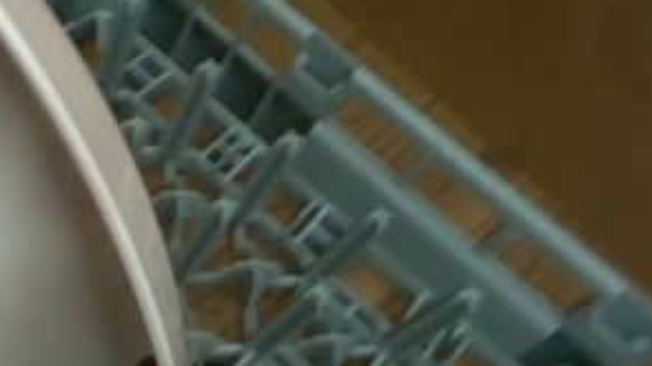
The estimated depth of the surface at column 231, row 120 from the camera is 0.406 m.
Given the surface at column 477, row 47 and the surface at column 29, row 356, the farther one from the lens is the surface at column 477, row 47.
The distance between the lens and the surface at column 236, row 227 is 0.393 m.
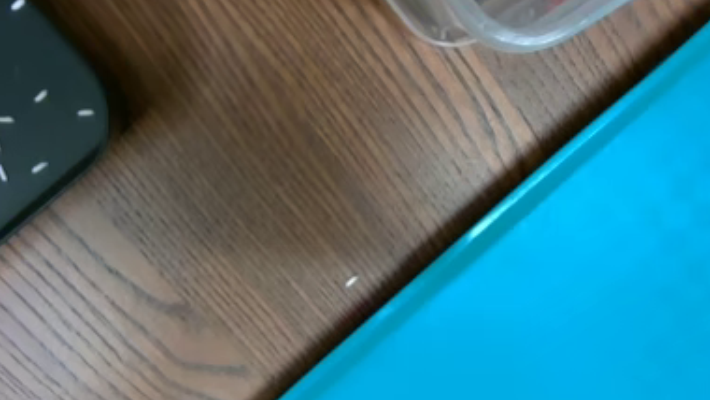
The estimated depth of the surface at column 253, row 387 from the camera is 0.273 m.
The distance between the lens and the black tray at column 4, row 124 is 0.245 m.
